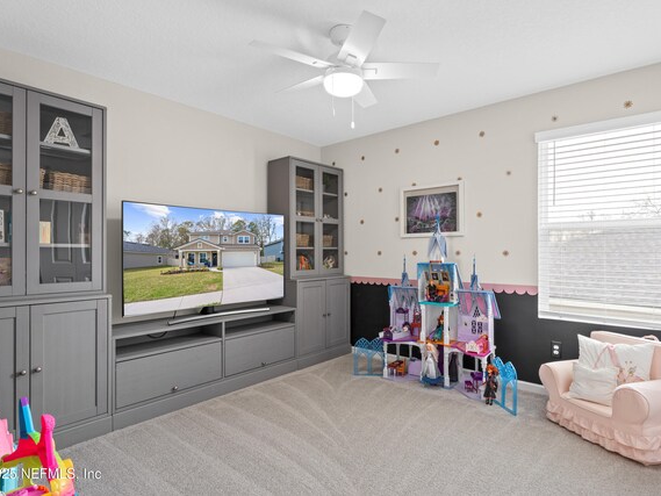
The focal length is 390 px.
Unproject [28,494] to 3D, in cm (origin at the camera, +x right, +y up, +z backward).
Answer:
(-91, -74, -121)

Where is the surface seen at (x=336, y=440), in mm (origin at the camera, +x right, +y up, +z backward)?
(40, -1250, -2522)

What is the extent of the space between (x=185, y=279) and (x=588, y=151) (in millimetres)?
3442

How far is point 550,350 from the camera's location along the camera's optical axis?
321 centimetres

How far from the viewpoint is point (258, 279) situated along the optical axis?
390 centimetres

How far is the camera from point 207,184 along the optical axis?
3828 millimetres

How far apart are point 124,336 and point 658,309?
12.5 ft

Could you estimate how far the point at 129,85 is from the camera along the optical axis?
3.23 metres

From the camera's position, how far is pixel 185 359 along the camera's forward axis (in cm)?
316

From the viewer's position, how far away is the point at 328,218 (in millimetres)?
4634

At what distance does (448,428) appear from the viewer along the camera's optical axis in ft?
8.75

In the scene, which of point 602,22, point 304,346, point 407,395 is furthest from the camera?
point 304,346

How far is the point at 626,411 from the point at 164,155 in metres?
3.87

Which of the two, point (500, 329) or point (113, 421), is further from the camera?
point (500, 329)

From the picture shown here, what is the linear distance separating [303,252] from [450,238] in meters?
1.59

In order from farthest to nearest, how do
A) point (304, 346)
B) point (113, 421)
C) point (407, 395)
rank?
point (304, 346) > point (407, 395) > point (113, 421)

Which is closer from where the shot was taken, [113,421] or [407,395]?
[113,421]

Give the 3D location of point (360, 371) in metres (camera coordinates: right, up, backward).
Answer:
(0.31, -1.26, -3.96)

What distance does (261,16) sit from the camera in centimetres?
227

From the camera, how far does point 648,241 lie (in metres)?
2.75

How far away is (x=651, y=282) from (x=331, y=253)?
9.94 feet

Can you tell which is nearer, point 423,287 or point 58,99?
point 58,99

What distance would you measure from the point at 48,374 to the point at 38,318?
0.35m
